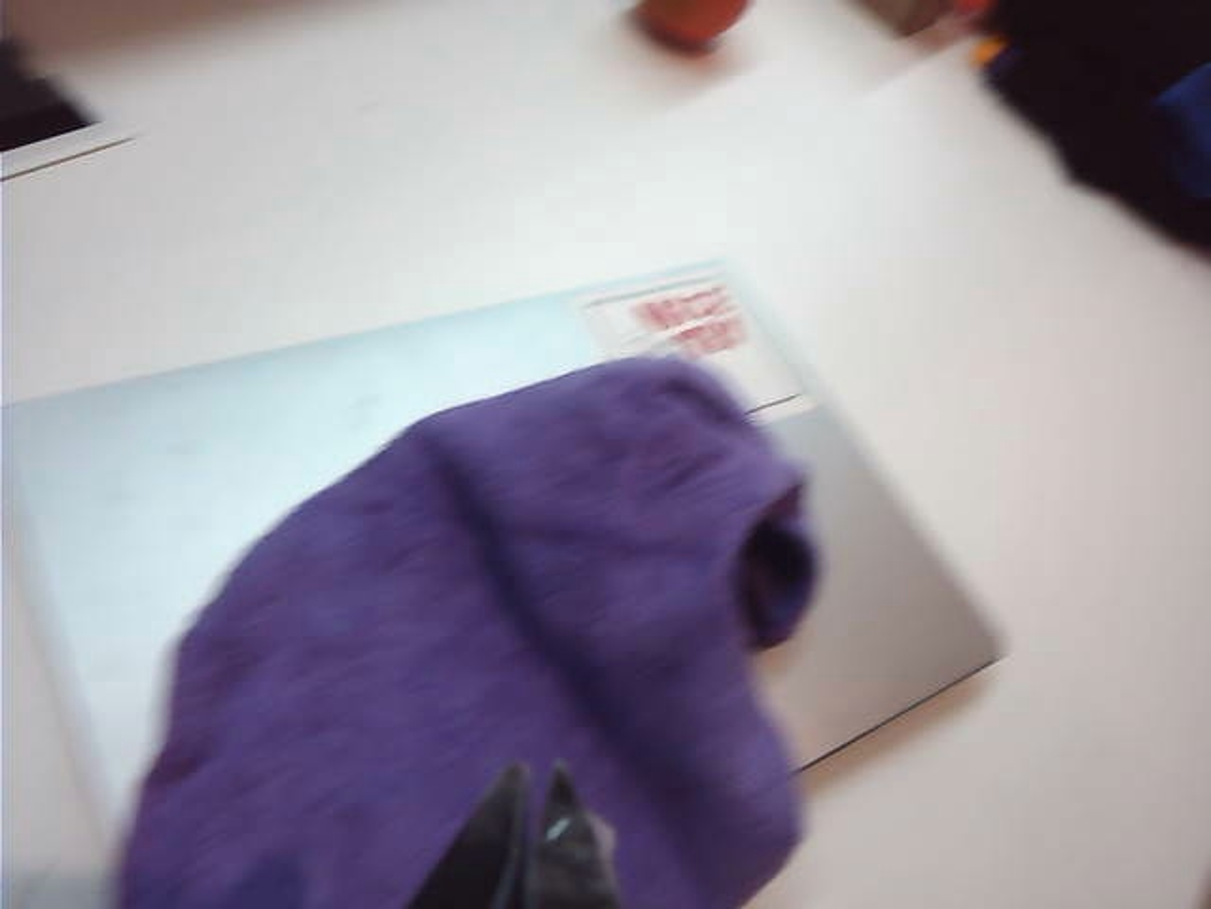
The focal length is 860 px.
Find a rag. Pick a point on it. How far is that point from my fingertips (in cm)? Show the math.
Where the fingertips would meet: pixel (537, 801), depth ≈ 9.5 cm
Rag: pixel (492, 625), depth ≈ 29.5 cm
Forward = object depth - fingertip depth = 29.5 - 9.5 = 20.0 cm
Right of the fingertips ≈ -3.5 cm
Down from the fingertips ≈ 2.0 cm
Distance = sqrt(forward^2 + right^2 + down^2) = sqrt(20.0^2 + (-3.5)^2 + 2.0^2) = 20.4 cm
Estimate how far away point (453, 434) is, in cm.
30.5
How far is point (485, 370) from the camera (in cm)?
36.4
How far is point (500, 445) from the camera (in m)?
0.295
